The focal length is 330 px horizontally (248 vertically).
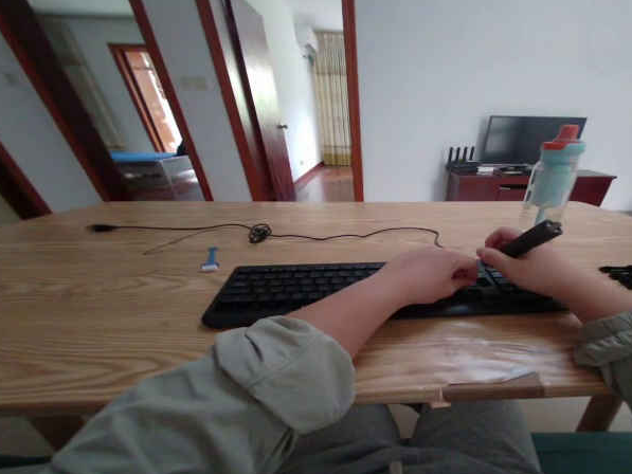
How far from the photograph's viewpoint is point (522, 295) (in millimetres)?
342

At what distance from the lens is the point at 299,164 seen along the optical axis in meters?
4.895

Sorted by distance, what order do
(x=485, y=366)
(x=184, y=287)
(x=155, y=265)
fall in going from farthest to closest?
(x=155, y=265)
(x=184, y=287)
(x=485, y=366)

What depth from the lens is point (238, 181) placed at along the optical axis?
115.32 inches

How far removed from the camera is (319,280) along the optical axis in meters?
0.418

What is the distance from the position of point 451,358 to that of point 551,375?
0.089m

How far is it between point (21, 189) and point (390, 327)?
9.937 feet

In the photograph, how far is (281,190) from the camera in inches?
132.81

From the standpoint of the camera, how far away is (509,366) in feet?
0.793

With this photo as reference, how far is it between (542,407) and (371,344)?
0.715 meters

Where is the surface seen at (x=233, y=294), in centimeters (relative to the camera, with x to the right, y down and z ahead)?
(-9.5, 9.1, 41.1)

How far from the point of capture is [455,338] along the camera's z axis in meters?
0.292

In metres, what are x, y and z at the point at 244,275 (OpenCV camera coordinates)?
(-0.089, 0.068, 0.453)

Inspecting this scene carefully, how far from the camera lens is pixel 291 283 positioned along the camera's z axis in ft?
1.372

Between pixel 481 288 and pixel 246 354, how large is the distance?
0.287m

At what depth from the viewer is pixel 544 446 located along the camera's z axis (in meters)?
0.448

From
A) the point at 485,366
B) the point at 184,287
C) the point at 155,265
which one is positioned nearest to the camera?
the point at 485,366

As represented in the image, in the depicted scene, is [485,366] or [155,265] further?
[155,265]

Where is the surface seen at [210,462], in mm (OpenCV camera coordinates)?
(-60, 165, 176)

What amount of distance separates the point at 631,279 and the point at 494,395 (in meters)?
0.328

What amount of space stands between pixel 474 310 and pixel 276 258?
326 mm

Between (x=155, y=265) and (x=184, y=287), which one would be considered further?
(x=155, y=265)
